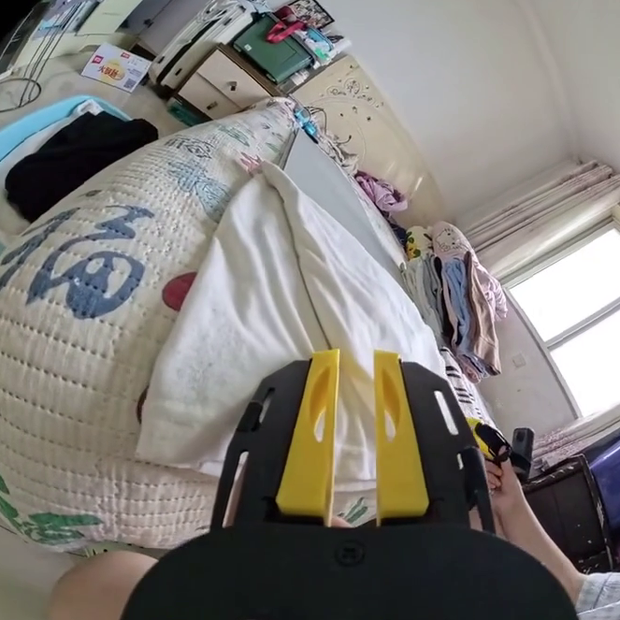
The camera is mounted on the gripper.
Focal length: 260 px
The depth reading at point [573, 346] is 1561 millimeters.
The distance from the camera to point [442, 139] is 2260 millimeters.
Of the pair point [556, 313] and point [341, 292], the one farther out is point [556, 313].
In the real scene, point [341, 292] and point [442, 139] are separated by 2995 millimeters, point to point.
